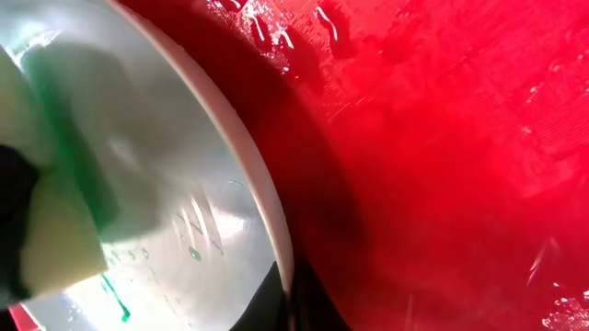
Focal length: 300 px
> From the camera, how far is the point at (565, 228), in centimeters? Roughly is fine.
roughly 6 centimeters
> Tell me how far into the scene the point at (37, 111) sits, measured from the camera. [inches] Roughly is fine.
roughly 4 inches
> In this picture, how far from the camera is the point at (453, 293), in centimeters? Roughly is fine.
roughly 8 centimeters
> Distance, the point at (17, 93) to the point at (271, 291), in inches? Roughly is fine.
roughly 5 inches
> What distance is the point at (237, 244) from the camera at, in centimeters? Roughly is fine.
roughly 10 centimeters
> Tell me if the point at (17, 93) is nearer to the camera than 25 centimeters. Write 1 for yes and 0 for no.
1
